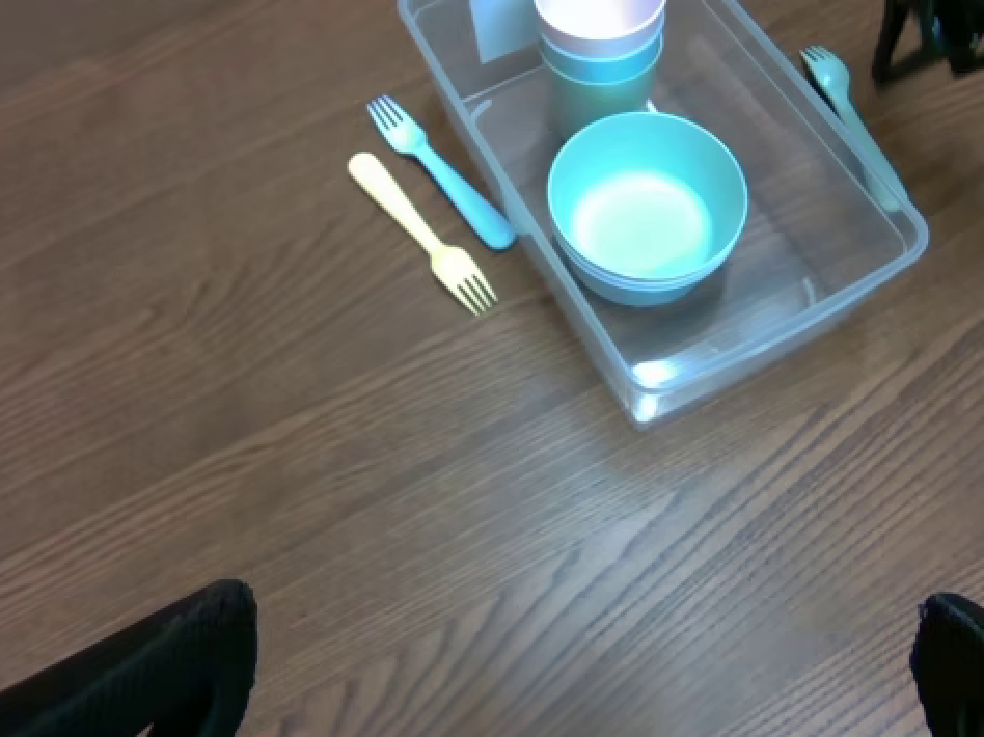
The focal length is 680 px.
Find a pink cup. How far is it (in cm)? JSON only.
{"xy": [582, 38], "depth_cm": 37.7}
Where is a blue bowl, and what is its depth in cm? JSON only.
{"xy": [648, 183], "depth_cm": 45.6}
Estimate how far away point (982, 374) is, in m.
0.427
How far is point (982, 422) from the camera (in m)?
0.416
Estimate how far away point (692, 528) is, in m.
0.396
